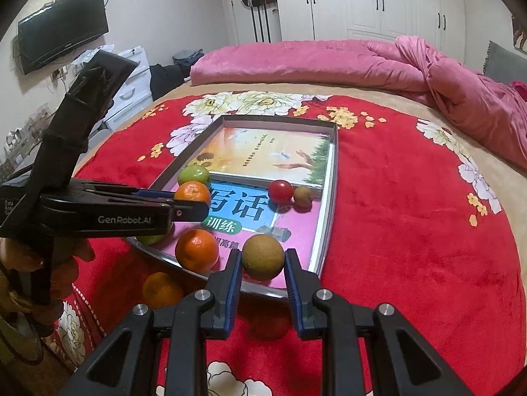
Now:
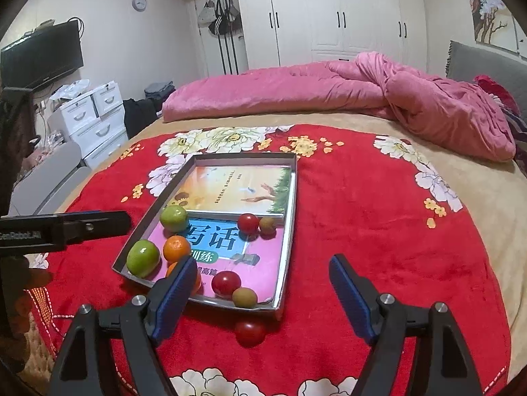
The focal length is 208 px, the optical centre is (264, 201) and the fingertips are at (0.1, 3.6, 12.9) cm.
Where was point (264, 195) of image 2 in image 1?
[300, 163]
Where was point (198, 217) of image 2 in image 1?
[221, 181]
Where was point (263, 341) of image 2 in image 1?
[284, 336]
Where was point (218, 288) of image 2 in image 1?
[245, 267]
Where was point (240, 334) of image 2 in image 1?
[258, 325]
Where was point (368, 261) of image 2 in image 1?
[409, 252]
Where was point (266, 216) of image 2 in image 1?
[302, 186]
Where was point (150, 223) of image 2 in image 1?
[166, 183]
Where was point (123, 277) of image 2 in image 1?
[129, 244]
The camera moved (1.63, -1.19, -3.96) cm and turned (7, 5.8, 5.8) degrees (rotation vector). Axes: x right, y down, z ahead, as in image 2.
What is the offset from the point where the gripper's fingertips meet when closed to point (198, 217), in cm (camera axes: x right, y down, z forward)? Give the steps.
Same point in image 1: (221, 181)
Lens distortion: small
With the camera's turn undone = (221, 181) rotated by (-7, -5.8, -5.8) degrees = (198, 212)
Disparity in y = 212 - 217 = -5 px, too small to triangulate
Depth ≈ 32.0 cm
Right of the camera ≈ -10.6 cm
Down from the camera ≈ 2.6 cm
Offset = (right, down, depth) - fingertips = (-10.6, 2.6, 32.0) - (0.1, 3.6, 12.9) = (-10.7, -1.0, 19.1) cm
If I closed now, would that point be between the fingertips? no
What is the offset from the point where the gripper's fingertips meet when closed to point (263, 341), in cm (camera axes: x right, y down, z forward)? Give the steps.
Same point in image 1: (284, 336)
Lens distortion: too large to triangulate
Depth ≈ 17.4 cm
Right of the camera ≈ -0.1 cm
Down from the camera ≈ 14.0 cm
Offset = (right, down, depth) - fingertips = (-0.1, 14.0, 17.4) - (0.1, 3.6, 12.9) = (-0.2, 10.4, 4.5) cm
If I closed now, would that point be between the fingertips? no
